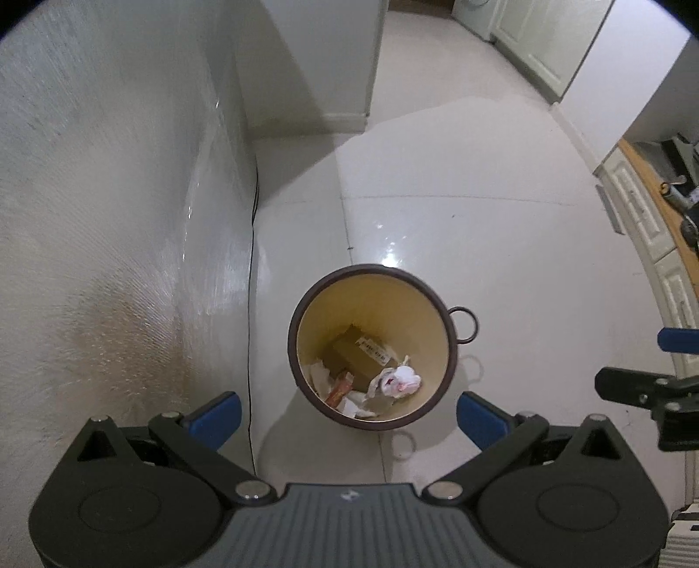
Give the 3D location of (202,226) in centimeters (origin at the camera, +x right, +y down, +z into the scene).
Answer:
(-21.2, -13.3, 42.7)

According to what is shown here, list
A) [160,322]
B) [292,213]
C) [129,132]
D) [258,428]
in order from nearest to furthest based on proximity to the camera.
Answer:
1. [129,132]
2. [160,322]
3. [258,428]
4. [292,213]

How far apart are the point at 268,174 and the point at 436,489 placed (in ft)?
3.17

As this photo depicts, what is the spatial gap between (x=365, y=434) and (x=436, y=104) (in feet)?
4.04

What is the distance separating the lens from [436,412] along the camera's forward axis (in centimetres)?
68.6

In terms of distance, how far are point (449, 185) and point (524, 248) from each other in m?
0.30

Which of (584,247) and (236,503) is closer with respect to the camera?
(236,503)

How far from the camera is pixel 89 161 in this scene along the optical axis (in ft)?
0.49

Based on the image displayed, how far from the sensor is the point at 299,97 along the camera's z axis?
0.81 metres

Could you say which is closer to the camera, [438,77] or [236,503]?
[236,503]

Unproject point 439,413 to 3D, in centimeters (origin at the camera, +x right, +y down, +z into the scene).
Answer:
(20.0, 21.0, 68.6)

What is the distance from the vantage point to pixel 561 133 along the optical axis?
1142 mm

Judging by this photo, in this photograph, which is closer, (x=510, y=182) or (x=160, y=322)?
(x=160, y=322)

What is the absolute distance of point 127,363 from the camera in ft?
0.71

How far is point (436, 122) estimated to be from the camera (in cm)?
103.1

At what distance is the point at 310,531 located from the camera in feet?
0.15

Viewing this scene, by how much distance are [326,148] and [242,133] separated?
0.34 meters

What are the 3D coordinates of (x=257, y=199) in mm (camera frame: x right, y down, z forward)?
(-253, -332, 840)

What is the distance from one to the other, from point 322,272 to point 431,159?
0.55m

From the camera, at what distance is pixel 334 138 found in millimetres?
949

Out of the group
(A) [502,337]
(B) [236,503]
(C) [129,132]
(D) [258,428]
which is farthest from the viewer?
(A) [502,337]

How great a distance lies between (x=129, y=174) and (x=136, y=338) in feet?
0.47

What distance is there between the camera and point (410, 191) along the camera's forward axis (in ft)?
2.93
